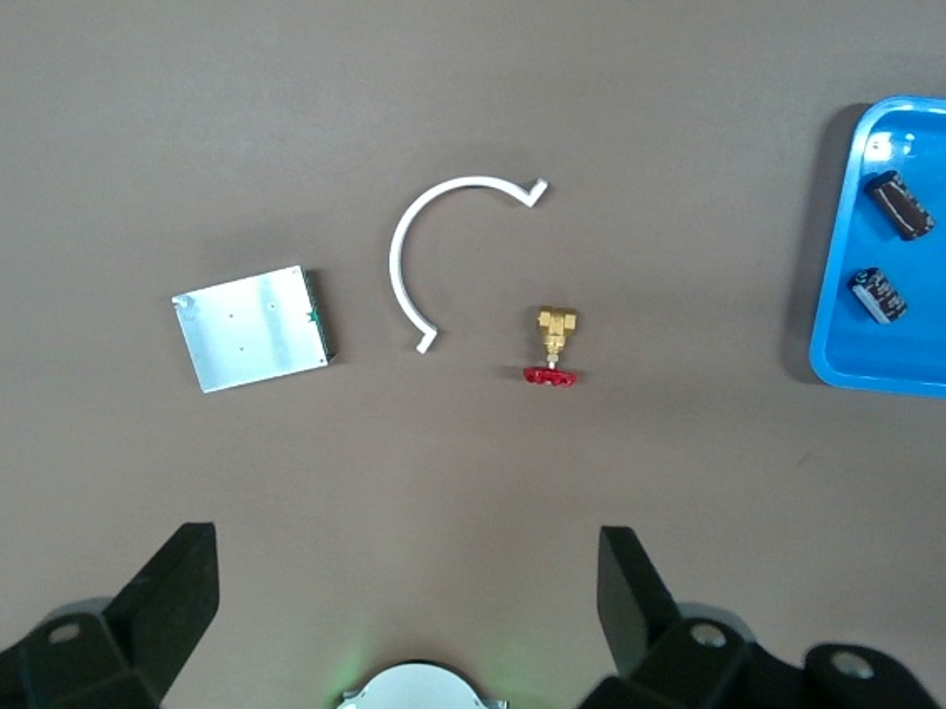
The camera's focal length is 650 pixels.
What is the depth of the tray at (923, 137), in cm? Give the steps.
Real size ≈ 26.6 cm
Opposite edges: (891, 392), (921, 97)
Size in the image = √((921 − 891)² + (392 − 97)²) = 297 px
Depth = focal length × real size / size in the image = 650 × 26.6 / 297 = 58.2 cm
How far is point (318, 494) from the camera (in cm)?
68.7
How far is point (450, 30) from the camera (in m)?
0.591
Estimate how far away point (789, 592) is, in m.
0.683
